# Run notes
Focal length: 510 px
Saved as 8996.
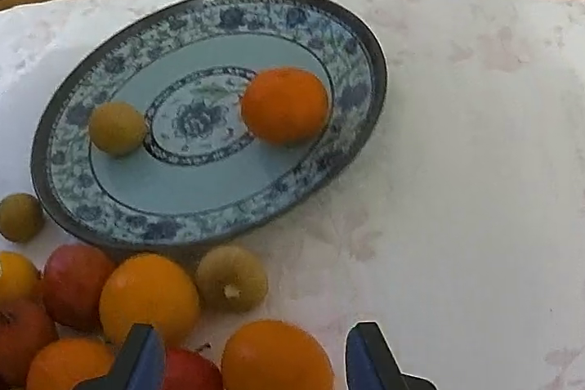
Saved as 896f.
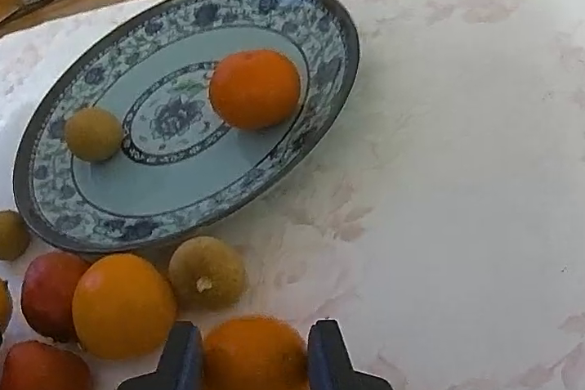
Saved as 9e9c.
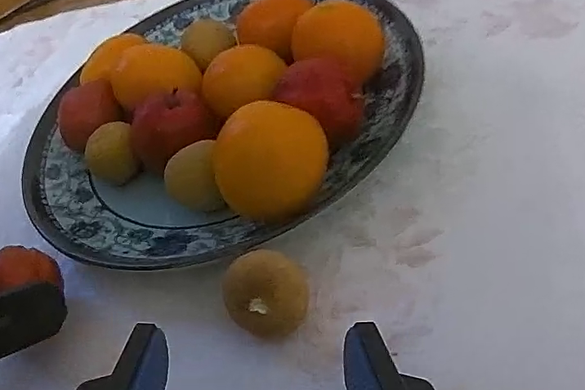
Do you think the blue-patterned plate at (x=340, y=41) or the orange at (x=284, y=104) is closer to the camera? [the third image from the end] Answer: The orange.
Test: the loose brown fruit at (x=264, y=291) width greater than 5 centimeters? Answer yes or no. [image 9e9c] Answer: No.
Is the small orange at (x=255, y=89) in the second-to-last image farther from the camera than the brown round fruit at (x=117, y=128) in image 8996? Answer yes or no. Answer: No.
